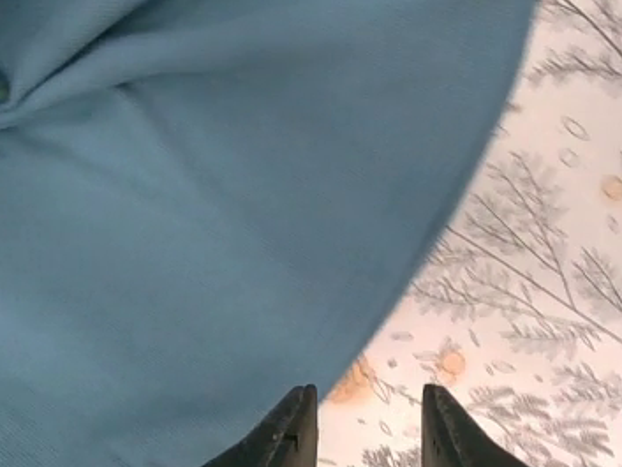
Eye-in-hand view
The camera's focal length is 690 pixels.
<question>depth from camera for pixel x=471, y=330
[A] 183.8 centimeters
[B] 99.0 centimeters
[C] 53.3 centimeters
[D] 28.7 centimeters</question>
<answer>[D] 28.7 centimeters</answer>
<question>From this vantage point, how far off is pixel x=397, y=281?
[A] 16.6 centimeters
[B] 28.7 centimeters</question>
<answer>[B] 28.7 centimeters</answer>
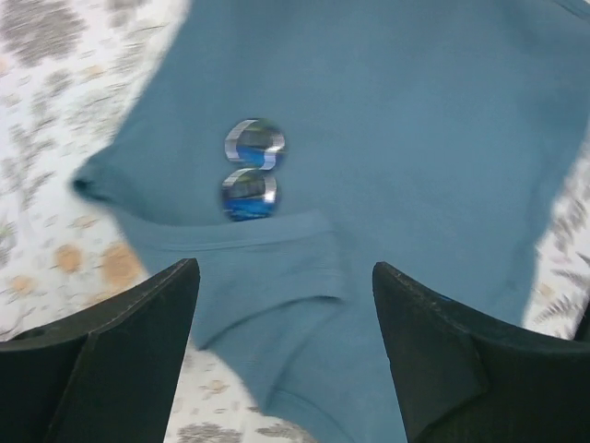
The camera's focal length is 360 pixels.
<question>depth from camera for pixel x=243, y=198
[A] 27.3 centimeters
[B] 18.3 centimeters</question>
<answer>[A] 27.3 centimeters</answer>
<question>From this vantage point, how far off is pixel x=408, y=252?
[A] 28.7 centimeters
[B] 13.6 centimeters
[C] 6.4 centimeters
[D] 60.6 centimeters</question>
<answer>[A] 28.7 centimeters</answer>
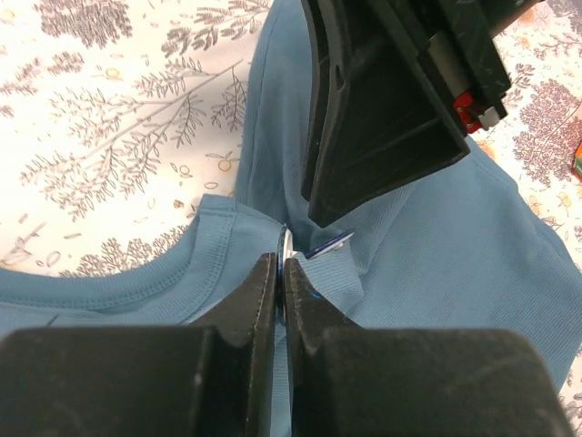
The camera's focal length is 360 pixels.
<question>depth from camera for pixel x=205, y=21
[A] 14.8 centimeters
[B] 49.9 centimeters
[C] 27.2 centimeters
[D] 8.1 centimeters</question>
<answer>[C] 27.2 centimeters</answer>
<question>From this vantage point, how far off is pixel x=398, y=320?
[A] 23.5 centimeters
[B] 14.6 centimeters</question>
<answer>[A] 23.5 centimeters</answer>
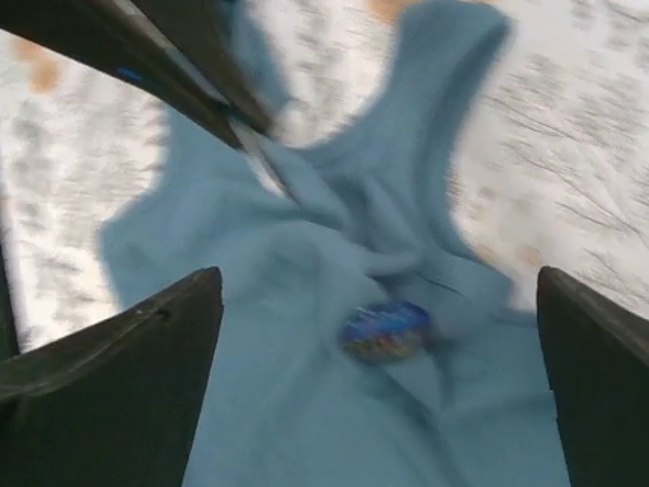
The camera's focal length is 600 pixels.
<question>depth from camera for pixel x=580, y=344
[A] 22.8 centimeters
[B] 11.4 centimeters
[C] 5.7 centimeters</question>
<answer>[B] 11.4 centimeters</answer>
<question>From this vantage point, how far off is pixel x=404, y=224?
[A] 48.0 centimeters
[B] 32.0 centimeters</question>
<answer>[B] 32.0 centimeters</answer>
